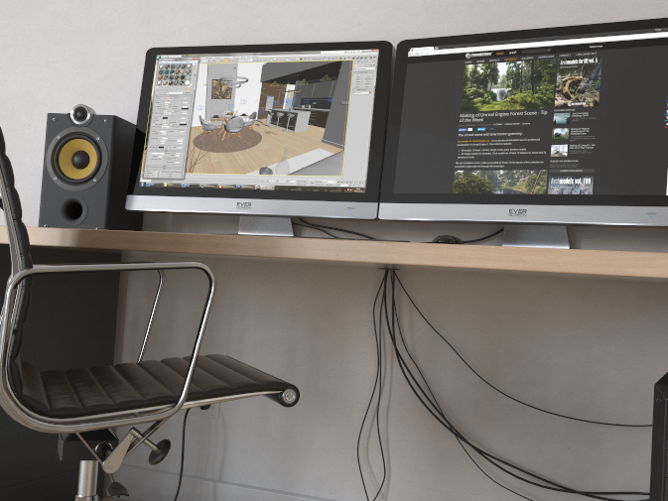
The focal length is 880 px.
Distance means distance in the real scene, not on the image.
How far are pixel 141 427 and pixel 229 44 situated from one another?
114 centimetres

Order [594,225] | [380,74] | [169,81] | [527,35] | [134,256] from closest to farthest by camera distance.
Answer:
[594,225] < [527,35] < [380,74] < [169,81] < [134,256]

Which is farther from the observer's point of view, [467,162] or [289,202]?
[289,202]

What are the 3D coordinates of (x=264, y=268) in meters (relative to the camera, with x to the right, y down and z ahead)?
(-0.19, 0.05, 2.45)

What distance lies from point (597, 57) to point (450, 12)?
46 cm

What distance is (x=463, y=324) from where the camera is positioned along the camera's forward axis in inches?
86.5

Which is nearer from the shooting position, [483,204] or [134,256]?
[483,204]

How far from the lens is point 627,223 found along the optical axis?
6.09 ft

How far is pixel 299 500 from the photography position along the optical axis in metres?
2.34

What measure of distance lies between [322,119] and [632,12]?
31.4 inches

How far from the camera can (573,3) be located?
2123 millimetres

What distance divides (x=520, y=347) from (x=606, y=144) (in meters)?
0.54

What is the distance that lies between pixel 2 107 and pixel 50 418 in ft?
5.59

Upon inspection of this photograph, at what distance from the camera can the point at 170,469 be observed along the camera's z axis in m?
2.54

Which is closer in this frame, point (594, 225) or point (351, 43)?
point (594, 225)

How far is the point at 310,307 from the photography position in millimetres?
2379

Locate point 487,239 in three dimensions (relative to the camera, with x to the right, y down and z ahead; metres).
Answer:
(0.38, -0.03, 2.18)

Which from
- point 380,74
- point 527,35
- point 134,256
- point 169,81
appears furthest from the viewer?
point 134,256

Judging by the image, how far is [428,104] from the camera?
2138 mm

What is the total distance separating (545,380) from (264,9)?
1.28 metres

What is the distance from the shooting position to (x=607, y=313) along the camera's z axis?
2049mm

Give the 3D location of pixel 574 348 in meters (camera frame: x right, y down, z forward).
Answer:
(0.57, 0.23, 2.08)

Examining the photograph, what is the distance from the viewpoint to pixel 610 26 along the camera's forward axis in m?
1.94
